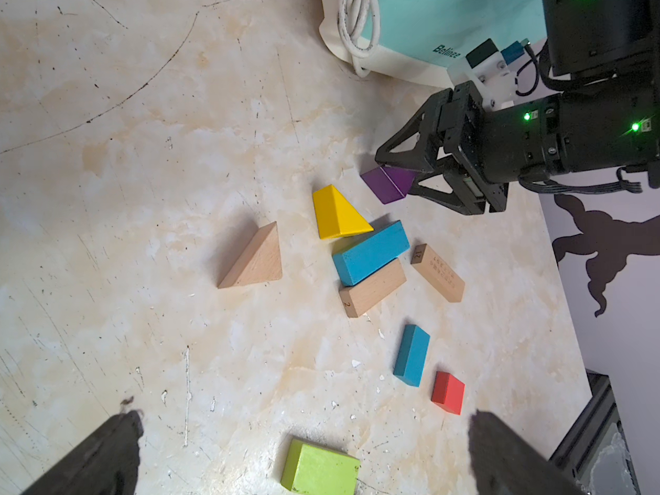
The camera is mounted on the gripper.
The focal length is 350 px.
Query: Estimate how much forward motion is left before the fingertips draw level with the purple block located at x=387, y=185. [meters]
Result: 0.270 m.
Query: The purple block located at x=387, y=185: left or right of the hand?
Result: Right.
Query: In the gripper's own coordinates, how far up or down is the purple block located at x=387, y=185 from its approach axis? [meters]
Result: Down by 0.028 m.
